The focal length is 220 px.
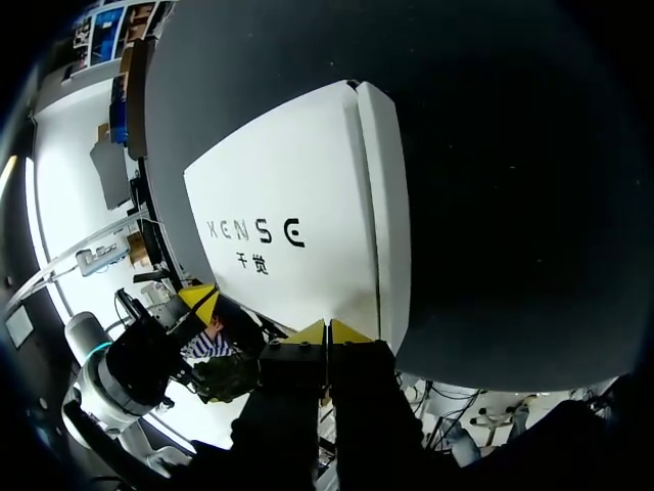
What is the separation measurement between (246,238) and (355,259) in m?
0.073

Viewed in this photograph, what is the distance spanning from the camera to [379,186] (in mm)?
71

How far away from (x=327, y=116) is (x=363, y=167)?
2.3cm

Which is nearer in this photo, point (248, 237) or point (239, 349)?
point (248, 237)

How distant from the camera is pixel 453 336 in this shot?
0.371ft

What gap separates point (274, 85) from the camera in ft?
0.391

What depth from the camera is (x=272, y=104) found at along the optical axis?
0.418 feet

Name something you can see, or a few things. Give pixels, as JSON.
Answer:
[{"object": "dark table", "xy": [511, 154]}]

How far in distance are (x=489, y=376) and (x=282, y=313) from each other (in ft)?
0.526

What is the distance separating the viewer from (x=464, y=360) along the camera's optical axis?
0.113m

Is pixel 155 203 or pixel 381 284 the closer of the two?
pixel 381 284

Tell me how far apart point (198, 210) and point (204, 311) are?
0.330ft

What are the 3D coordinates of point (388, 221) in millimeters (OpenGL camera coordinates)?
(21, 9, -76)

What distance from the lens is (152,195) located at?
0.916m

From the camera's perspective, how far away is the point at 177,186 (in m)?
0.319

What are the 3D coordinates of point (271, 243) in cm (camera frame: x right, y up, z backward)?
(-3.1, 0.1, -11.1)

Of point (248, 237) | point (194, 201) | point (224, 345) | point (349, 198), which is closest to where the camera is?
point (349, 198)

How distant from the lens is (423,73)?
6.9 cm
